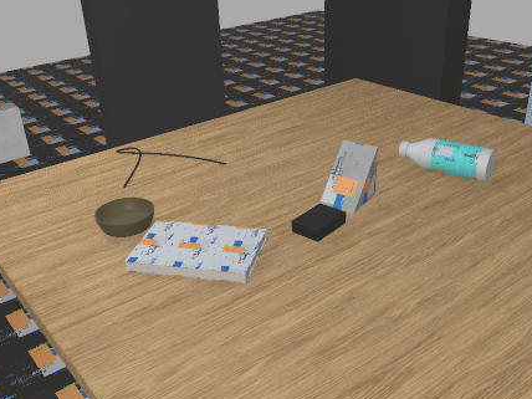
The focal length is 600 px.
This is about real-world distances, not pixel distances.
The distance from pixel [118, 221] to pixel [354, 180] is 38 centimetres.
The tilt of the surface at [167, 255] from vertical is 90°.
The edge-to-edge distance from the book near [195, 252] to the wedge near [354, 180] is 13 centimetres.
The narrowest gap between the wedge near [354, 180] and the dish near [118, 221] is 27 centimetres.
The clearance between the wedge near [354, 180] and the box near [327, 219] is 3 centimetres.
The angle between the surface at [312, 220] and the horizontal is 1°.
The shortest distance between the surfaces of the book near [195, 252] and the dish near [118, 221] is 1 centimetre.
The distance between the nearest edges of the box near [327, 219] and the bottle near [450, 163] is 23 centimetres.
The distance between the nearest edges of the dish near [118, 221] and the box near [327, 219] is 22 centimetres.
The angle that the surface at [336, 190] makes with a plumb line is 43°.
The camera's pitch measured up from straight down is 63°.
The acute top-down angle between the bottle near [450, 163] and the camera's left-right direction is 35°.
